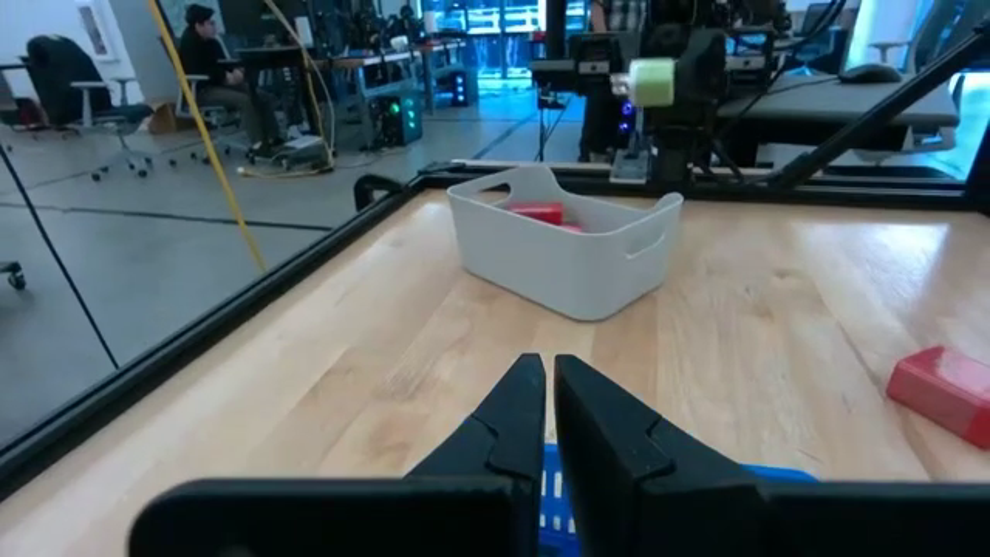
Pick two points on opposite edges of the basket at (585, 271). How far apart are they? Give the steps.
Actual size ≈ 20.1 cm
Opposite edges: (454, 221), (666, 264)
Size in the image = sqrt((666 - 454)^2 + (264 - 221)^2) = 216 px
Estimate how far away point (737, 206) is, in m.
0.66
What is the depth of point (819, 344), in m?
0.38
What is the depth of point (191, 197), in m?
3.80
